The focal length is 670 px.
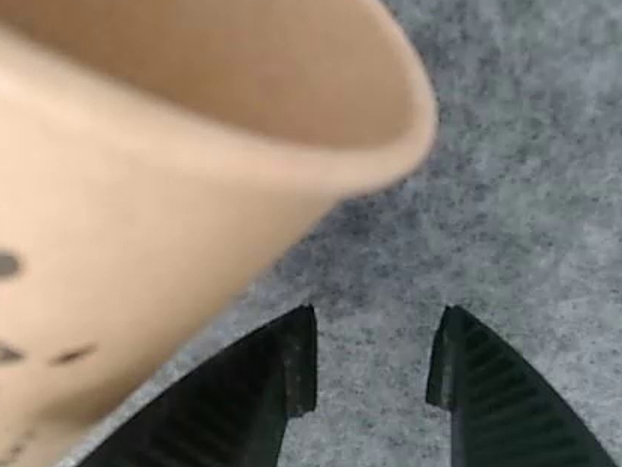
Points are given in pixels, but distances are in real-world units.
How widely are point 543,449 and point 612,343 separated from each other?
0.045 meters

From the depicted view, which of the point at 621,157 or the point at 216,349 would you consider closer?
the point at 621,157

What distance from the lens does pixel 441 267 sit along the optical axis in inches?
4.81

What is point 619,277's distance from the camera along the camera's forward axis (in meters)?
0.120

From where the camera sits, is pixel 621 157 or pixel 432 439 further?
pixel 432 439

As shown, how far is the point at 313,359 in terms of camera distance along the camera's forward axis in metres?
0.126

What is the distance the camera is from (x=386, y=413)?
5.37 inches

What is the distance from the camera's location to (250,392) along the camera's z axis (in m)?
0.104

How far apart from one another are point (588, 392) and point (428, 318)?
3.6 cm

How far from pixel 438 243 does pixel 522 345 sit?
27 mm

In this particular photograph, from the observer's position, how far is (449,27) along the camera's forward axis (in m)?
0.105

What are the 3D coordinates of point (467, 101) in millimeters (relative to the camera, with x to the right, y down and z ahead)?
(26, -22, 110)

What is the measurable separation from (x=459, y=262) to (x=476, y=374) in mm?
23

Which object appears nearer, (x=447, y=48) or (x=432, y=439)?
(x=447, y=48)

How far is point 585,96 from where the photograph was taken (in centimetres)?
10.8

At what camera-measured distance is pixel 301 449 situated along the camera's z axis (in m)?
0.141

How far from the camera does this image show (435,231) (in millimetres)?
119

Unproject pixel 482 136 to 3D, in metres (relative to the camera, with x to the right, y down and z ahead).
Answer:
(0.029, -0.016, 0.112)

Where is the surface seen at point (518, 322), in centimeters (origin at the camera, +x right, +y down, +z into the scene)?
(3.9, 1.7, 12.5)

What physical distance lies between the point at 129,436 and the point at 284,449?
0.053m
